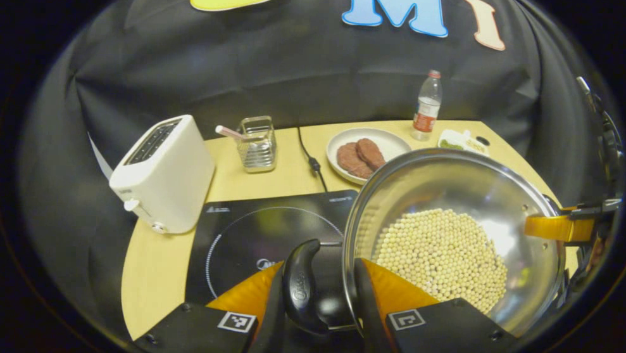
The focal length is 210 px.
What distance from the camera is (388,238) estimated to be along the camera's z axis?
19.9 centimetres

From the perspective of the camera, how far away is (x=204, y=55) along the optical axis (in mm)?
351

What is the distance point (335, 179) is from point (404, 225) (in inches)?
8.87

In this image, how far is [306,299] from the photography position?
10.0 centimetres

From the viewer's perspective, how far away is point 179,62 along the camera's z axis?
34.2 cm

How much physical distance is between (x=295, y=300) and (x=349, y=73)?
540 mm

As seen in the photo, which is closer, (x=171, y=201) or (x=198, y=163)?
(x=171, y=201)

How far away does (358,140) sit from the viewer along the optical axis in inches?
19.79

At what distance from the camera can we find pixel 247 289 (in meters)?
0.10

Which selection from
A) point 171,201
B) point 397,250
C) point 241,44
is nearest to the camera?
point 397,250

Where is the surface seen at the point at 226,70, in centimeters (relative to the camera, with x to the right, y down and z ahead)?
(-21.5, -29.2, 39.8)

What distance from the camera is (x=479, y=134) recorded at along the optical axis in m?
0.51

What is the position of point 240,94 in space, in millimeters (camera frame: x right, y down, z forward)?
(-189, -237, 457)

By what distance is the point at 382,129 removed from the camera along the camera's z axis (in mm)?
551

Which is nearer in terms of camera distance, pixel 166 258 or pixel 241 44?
pixel 166 258

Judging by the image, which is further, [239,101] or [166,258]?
[239,101]

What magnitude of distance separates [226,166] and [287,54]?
34.7 centimetres

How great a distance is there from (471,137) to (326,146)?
19.11 inches

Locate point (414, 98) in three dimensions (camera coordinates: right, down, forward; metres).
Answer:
(0.320, -0.279, 0.535)

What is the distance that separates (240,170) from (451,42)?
0.76 metres

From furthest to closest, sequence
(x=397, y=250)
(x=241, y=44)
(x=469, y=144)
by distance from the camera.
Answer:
1. (x=469, y=144)
2. (x=241, y=44)
3. (x=397, y=250)

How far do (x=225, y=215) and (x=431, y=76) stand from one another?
574mm

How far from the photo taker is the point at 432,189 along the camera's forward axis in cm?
21.7
